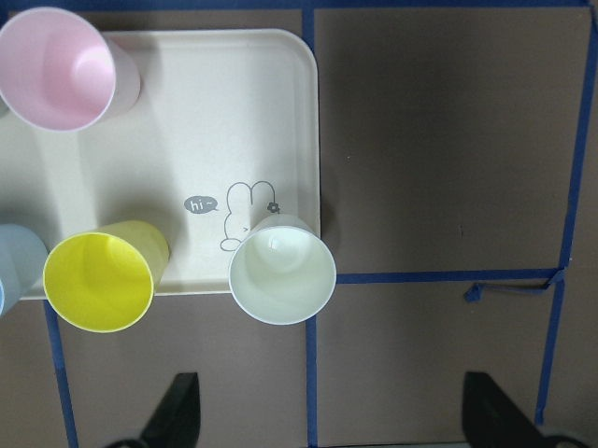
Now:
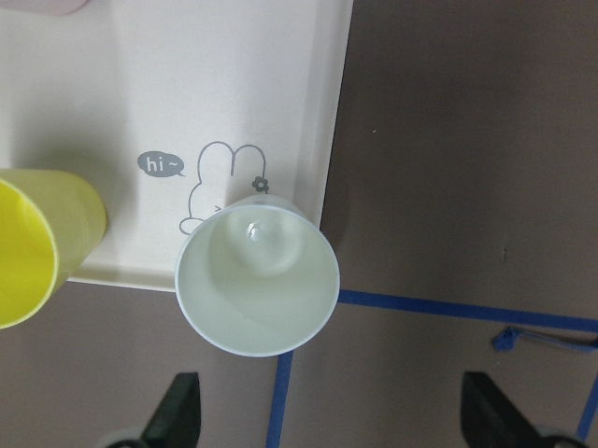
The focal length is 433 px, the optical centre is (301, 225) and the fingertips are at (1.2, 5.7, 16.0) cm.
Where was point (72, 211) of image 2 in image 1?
[151, 247]
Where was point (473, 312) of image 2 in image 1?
[445, 276]
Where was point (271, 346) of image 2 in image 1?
[297, 317]
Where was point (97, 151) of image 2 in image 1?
[155, 202]
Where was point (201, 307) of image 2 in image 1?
[248, 299]
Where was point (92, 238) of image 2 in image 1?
[164, 263]
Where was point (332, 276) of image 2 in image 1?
[331, 266]
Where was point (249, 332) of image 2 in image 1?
[282, 311]
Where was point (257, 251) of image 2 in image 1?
[278, 256]
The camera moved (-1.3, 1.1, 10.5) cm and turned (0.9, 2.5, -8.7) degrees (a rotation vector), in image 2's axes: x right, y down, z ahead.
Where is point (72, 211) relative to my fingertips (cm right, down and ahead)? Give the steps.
Match in image 1: (151, 247)
Lens distortion: small
Without the rotation = (151, 247) rotated by (-0.9, -2.5, 8.7) degrees = (127, 229)
Shift in x = 127 - 72 = 55 px
Pixels from centre = 127 - 301 = -174 px
Depth = (focal length * move right - pixels from centre * move ahead) / shift = (433 * (-1.3) - (-174) * 10.5) / 55 = (-562.9 - (-1827)) / 55 = 1264.1 / 55 = 23.0 cm
Right of the camera = (x - centre x) * depth / focal length = (72 - 301) * 23.0 / 433 = -12.2 cm
Down from the camera = (y - centre y) * depth / focal length = (211 - 225) * 23.0 / 433 = -0.7 cm
Offset = (right, down, depth) - fingertips = (-12.2, -0.7, 23.0) - (1.2, 5.7, 16.0) = (-13.4, -6.4, 7.0) cm
Would the fingertips close on that exact spot? no
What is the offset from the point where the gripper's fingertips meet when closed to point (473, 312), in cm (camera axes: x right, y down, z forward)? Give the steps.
Match in image 1: (445, 276)
Lens distortion: small
Without the rotation = (445, 276) rotated by (-0.9, -2.5, 8.7) degrees = (415, 302)
Shift in x = 415 - 473 = -58 px
Pixels from centre = 415 - 301 = 114 px
Depth = (focal length * move right - pixels from centre * move ahead) / shift = (433 * (-1.3) - 114 * 10.5) / (-58) = (-562.9 - 1197) / (-58) = -1759.9 / (-58) = 30.3 cm
Right of the camera = (x - centre x) * depth / focal length = (473 - 301) * 30.3 / 433 = 12.0 cm
Down from the camera = (y - centre y) * depth / focal length = (312 - 225) * 30.3 / 433 = 6.1 cm
Offset = (right, down, depth) - fingertips = (12.0, 6.1, 30.3) - (1.2, 5.7, 16.0) = (10.8, 0.4, 14.3) cm
Would the fingertips close on that exact spot? no
